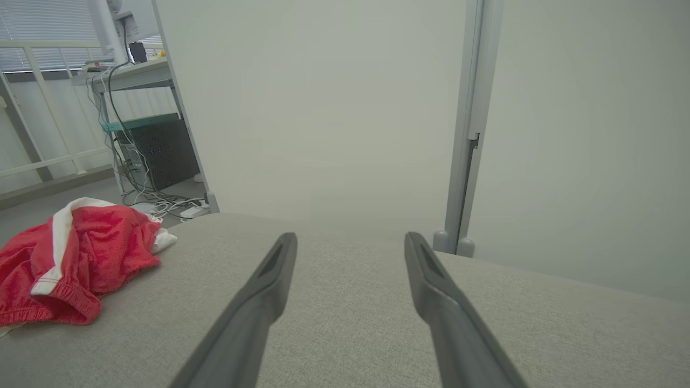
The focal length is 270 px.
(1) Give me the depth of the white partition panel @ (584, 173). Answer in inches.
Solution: 19.9 in
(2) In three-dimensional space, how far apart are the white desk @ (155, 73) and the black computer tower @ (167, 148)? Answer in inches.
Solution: 36.3 in
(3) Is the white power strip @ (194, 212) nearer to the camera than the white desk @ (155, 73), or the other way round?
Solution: the white desk
